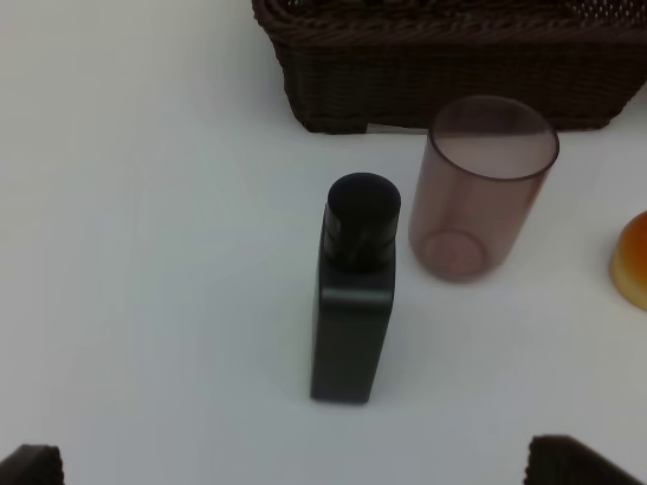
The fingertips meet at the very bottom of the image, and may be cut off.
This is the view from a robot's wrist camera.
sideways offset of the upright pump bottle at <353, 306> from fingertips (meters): 0.033 to the right
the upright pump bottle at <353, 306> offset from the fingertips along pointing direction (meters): 0.184
